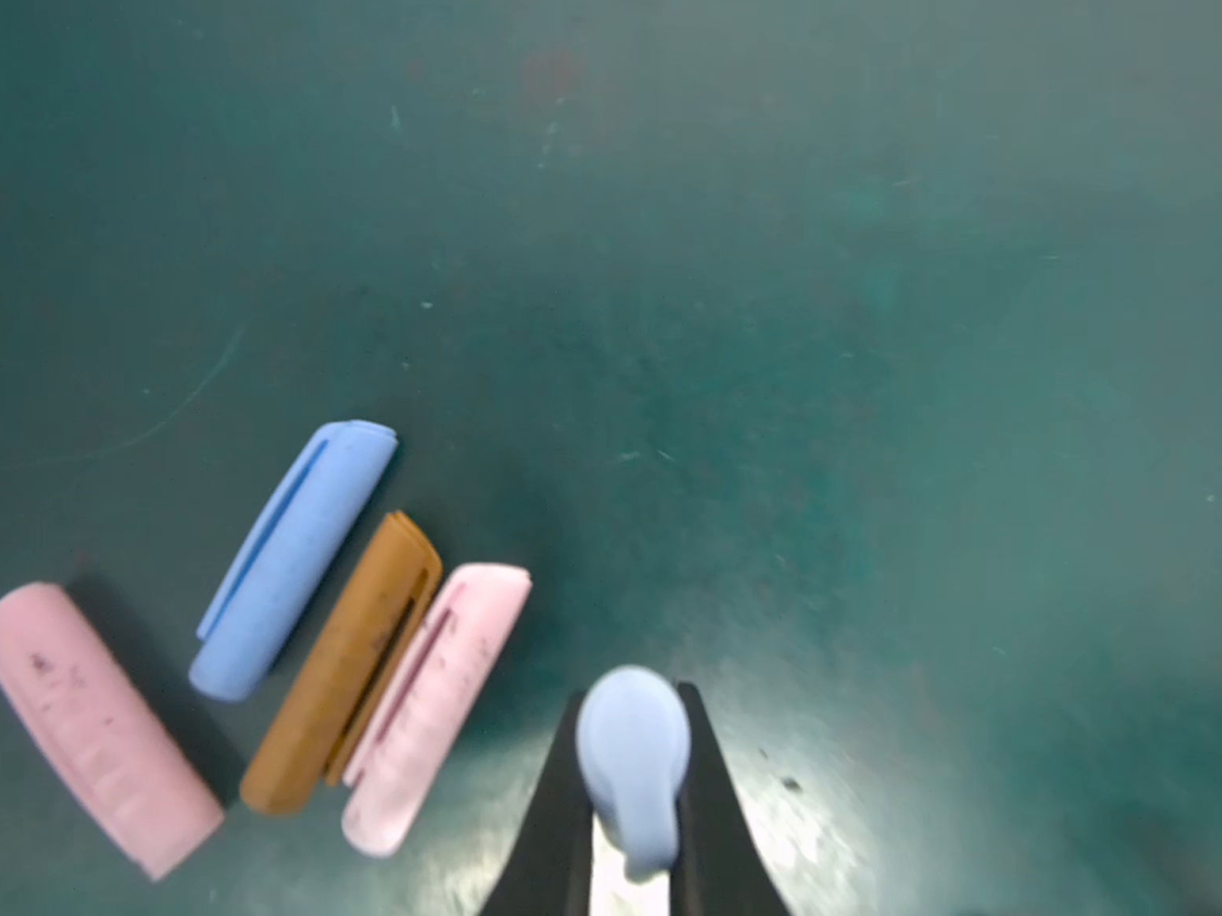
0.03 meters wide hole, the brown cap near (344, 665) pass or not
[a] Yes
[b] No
a

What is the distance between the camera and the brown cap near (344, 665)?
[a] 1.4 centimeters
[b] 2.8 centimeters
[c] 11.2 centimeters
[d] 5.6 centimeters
c

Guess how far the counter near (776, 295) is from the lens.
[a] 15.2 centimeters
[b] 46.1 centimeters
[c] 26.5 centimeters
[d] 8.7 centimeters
a

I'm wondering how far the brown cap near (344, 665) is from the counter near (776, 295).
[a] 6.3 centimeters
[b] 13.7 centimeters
b

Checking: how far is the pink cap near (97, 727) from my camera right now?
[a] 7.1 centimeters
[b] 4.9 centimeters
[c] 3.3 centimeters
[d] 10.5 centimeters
d

